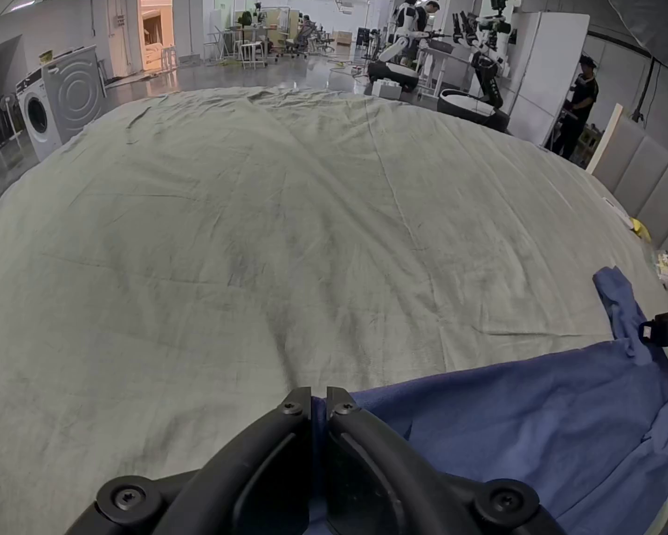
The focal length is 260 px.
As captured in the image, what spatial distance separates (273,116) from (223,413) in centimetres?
52.9

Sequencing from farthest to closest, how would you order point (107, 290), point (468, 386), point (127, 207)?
1. point (127, 207)
2. point (107, 290)
3. point (468, 386)

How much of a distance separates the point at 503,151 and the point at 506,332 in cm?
60.1

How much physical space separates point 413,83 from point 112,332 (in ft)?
13.472

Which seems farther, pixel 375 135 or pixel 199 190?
pixel 375 135

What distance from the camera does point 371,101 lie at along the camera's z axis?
25.82 inches

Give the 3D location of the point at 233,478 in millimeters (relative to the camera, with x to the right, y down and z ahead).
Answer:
(-24, 53, 49)

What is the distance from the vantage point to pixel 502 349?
19.6 cm

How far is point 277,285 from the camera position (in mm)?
213

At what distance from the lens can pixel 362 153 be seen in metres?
0.397

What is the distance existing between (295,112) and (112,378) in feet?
1.843

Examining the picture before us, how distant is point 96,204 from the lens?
0.257m

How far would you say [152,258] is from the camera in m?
0.214

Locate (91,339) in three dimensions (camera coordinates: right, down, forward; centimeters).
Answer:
(-19.9, 5.9, 15.1)

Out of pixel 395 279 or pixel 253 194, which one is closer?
pixel 395 279

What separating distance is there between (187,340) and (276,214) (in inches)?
6.17

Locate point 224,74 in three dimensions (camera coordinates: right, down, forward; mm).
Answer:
(-1739, -3209, 3384)

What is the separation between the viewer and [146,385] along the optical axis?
142 millimetres

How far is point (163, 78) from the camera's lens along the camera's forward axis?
343.7cm

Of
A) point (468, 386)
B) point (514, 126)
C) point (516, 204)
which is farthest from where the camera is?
point (514, 126)

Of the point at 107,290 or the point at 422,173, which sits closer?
the point at 107,290

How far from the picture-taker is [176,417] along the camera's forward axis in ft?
0.439

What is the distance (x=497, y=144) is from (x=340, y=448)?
81.0cm
